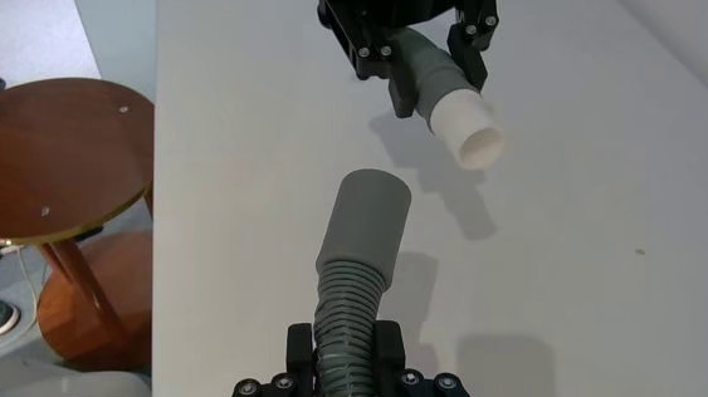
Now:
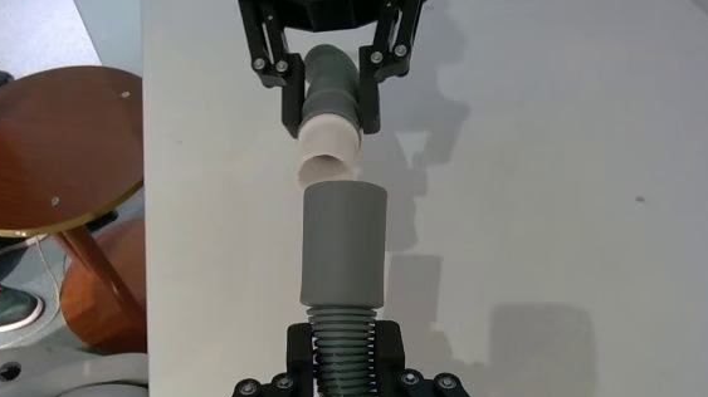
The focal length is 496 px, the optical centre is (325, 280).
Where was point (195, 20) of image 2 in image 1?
[206, 45]
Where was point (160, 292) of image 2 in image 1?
[160, 315]
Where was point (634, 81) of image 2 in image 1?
[630, 135]
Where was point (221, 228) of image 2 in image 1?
[225, 253]
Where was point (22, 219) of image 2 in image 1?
[8, 227]
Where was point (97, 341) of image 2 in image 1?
[73, 356]
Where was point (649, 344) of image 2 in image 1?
[647, 394]
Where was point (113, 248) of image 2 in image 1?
[96, 261]
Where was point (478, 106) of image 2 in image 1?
hidden
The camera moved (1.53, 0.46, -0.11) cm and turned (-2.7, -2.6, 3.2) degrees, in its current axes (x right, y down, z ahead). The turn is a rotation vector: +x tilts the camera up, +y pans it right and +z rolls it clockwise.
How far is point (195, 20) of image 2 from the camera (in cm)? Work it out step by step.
Match in image 1: (206, 45)
Lens distortion: small
With the camera's turn undone = (206, 45) rotated by (2.7, 2.6, -3.2) degrees = (213, 25)
Parallax in x = 213 - 195 = 18 px
Pixels from centre = 213 - 325 = -112 px
Depth = (focal length · move right - pixels from centre · move ahead) / parallax = (496 · 1.53 - (-112) · (-0.11)) / 18 = (758.88 - 12.32) / 18 = 746.56 / 18 = 41.5 cm
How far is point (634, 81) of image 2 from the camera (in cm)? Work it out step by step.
Match in image 1: (630, 135)
Lens distortion: small
With the camera's turn undone = (630, 135) rotated by (2.7, 2.6, -3.2) degrees = (657, 86)
Parallax in x = 657 - 634 = 23 px
Pixels from centre = 657 - 325 = 332 px
Depth = (focal length · move right - pixels from centre · move ahead) / parallax = (496 · 1.53 - 332 · (-0.11)) / 23 = (758.88 - (-36.52)) / 23 = 795.4 / 23 = 34.6 cm
